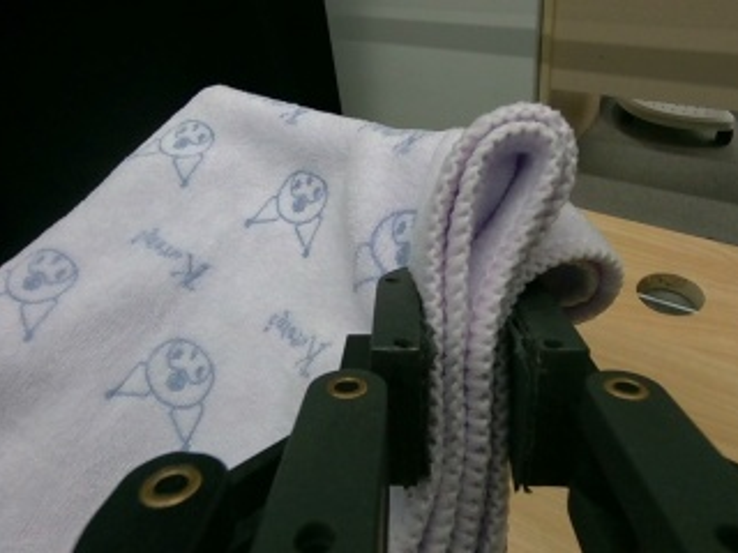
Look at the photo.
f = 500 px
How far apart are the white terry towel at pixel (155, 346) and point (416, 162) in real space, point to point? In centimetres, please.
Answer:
7.9
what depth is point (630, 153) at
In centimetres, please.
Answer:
163.9
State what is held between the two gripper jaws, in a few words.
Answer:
A folded edge of a towel.
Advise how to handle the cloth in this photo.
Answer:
Grip the stitched edge firmly and lift slowly so that the soft fabric doesn't slip or snag.
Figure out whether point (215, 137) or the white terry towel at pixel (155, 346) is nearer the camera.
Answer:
white terry towel at pixel (155, 346)
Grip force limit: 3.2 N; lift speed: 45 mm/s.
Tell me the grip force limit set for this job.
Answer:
The grip force limit is 3.2 N.
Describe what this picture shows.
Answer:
A black gripper pinches the bunched edge of a pale towel printed with blue cartoon faces and lettering, with a light wood surface that has a round hole behind it.
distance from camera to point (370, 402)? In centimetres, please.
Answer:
6.7
